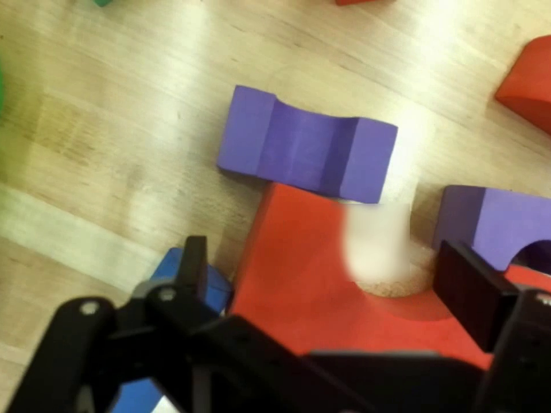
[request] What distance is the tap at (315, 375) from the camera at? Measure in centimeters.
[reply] I can't tell, because I don't see any tap.
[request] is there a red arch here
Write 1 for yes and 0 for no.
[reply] 1
